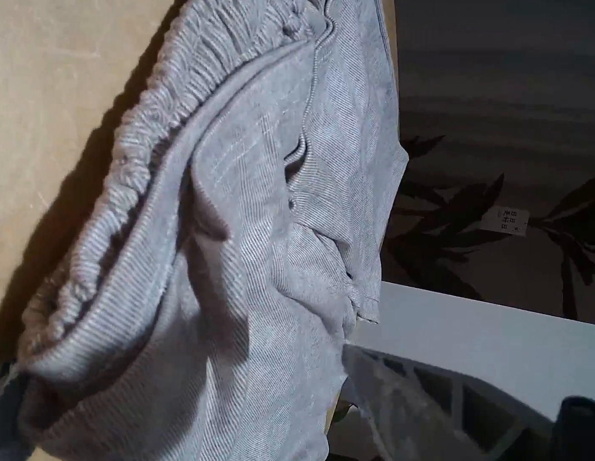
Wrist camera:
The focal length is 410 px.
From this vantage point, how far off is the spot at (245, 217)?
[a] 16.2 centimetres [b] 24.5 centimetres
a
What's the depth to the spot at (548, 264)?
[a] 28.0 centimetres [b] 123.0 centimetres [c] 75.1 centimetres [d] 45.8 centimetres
b
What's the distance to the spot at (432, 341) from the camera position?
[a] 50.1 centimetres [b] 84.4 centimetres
b
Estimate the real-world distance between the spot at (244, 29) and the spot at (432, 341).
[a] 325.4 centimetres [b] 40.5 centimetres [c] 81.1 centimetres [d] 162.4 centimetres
c
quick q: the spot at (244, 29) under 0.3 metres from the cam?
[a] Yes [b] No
a
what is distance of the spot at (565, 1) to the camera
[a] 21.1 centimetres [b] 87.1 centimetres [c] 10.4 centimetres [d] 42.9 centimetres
b
